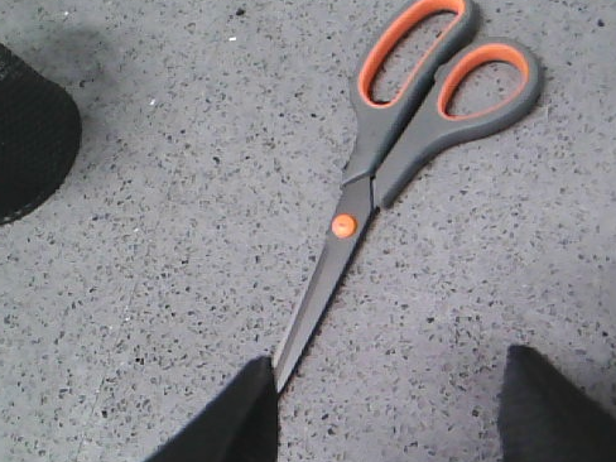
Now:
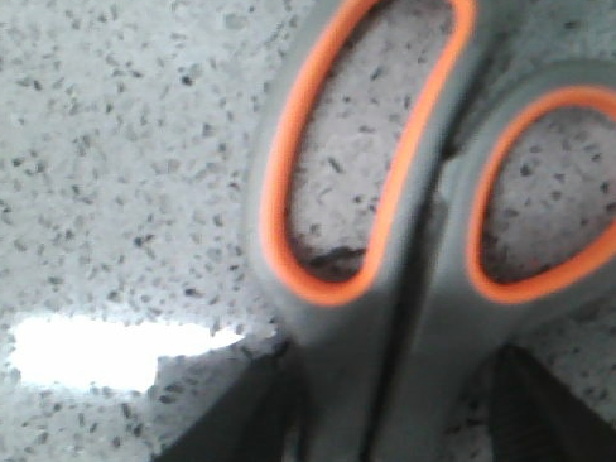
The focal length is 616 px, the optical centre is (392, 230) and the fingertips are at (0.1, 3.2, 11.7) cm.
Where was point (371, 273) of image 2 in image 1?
[397, 98]
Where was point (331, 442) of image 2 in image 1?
[358, 162]
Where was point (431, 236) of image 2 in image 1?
[427, 92]
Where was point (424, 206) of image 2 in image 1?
[427, 82]
